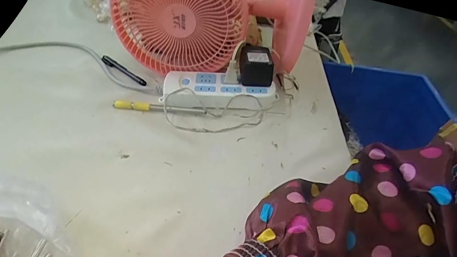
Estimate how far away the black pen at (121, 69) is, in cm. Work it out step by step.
Opposite edges: (102, 57), (146, 85)
Physical span across the view ~ 9.9 cm
Apparent span = sqrt((146 - 102)**2 + (85 - 57)**2) = 52 px
Focal length ~ 290 px
Distance from the camera = focal length * physical span / apparent span = 290 * 9.9 / 52 = 55.2 cm
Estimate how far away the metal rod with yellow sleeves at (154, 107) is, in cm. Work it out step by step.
Opposite edges: (113, 104), (206, 113)
Physical span across the view ~ 14.9 cm
Apparent span = sqrt((206 - 113)**2 + (113 - 104)**2) = 93 px
Distance from the camera = focal length * physical span / apparent span = 290 * 14.9 / 93 = 46.5 cm
